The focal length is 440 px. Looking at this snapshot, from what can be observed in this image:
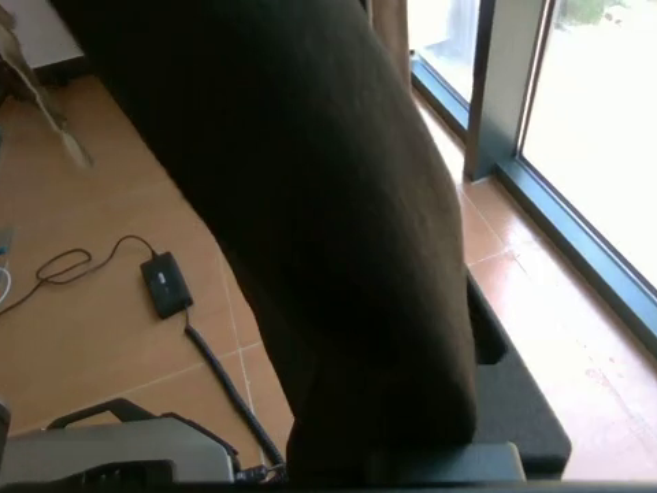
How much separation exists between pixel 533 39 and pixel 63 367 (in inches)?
63.98

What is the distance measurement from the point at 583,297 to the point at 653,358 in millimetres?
206

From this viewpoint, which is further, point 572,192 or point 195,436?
point 572,192

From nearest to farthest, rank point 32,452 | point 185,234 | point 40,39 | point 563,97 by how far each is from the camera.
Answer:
point 32,452 → point 563,97 → point 185,234 → point 40,39

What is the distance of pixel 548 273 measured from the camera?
3.795 feet

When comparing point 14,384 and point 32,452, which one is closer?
point 32,452

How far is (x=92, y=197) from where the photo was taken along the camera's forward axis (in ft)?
5.980

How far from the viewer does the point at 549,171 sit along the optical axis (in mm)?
1360

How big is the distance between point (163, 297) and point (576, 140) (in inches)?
51.42

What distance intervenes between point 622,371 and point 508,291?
0.320m

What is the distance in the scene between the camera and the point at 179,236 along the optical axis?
63.00 inches

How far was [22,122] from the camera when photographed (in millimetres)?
2290

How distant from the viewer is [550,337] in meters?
1.044

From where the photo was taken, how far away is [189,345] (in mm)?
1286

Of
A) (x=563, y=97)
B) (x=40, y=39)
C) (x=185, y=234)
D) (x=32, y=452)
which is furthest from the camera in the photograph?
(x=40, y=39)

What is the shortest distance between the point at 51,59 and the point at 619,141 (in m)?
2.772

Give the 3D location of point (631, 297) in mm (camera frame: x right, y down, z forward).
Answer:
(751, 127, 1028)

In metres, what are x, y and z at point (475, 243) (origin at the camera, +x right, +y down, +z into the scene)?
(0.434, -0.010, 1.272)

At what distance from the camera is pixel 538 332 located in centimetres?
105.8

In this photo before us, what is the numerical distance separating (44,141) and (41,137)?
41 millimetres

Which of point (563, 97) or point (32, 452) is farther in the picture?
point (563, 97)

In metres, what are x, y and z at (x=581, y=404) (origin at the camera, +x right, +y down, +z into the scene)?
(0.563, 0.353, 0.934)

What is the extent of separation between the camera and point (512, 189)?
54.23 inches
